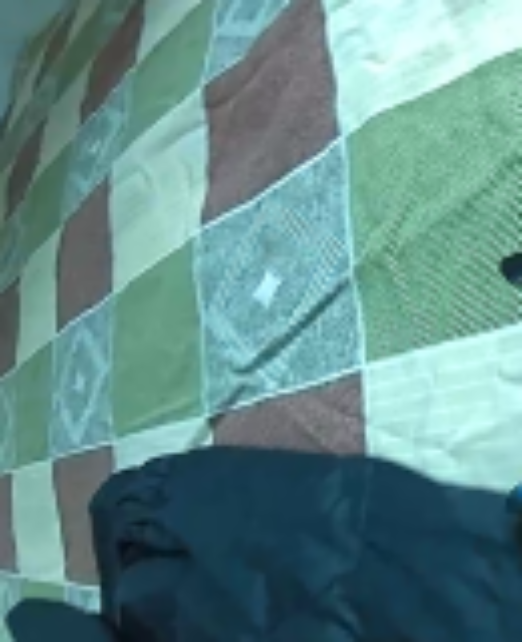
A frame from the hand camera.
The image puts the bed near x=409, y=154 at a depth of 20.9 cm.
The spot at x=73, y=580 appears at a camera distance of 39.9 cm.
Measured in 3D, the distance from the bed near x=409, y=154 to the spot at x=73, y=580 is 37.6 cm.
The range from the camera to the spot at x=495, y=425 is 16.3 cm.
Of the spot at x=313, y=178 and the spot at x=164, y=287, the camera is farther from the spot at x=164, y=287.
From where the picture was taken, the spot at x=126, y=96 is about 44.8 cm away.
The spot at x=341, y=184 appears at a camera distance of 23.6 cm.
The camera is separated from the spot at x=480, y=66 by 18.8 cm.
